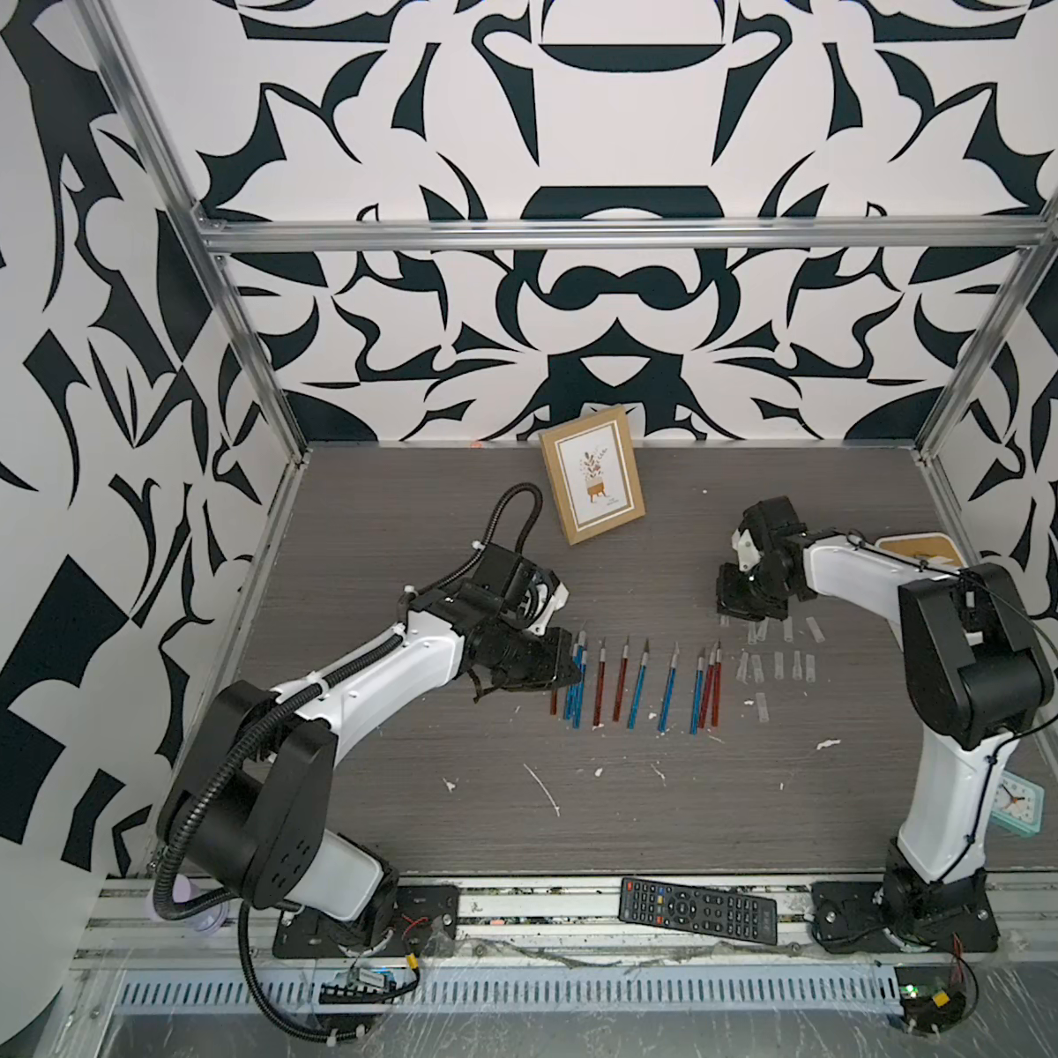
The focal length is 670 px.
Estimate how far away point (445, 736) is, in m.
0.89
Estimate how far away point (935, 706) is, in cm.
55.2
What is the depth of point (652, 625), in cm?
99.9
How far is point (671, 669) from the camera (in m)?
0.95
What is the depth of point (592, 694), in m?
0.93
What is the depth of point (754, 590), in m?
0.88
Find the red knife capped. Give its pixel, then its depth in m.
(617, 703), 0.922 m
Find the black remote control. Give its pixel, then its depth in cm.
(650, 901), 76.1 cm
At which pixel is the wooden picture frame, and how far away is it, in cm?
(591, 465), 106.2 cm
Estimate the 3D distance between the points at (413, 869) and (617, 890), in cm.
24.4
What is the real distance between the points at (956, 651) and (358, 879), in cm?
56.5
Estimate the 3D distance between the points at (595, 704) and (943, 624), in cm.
50.1
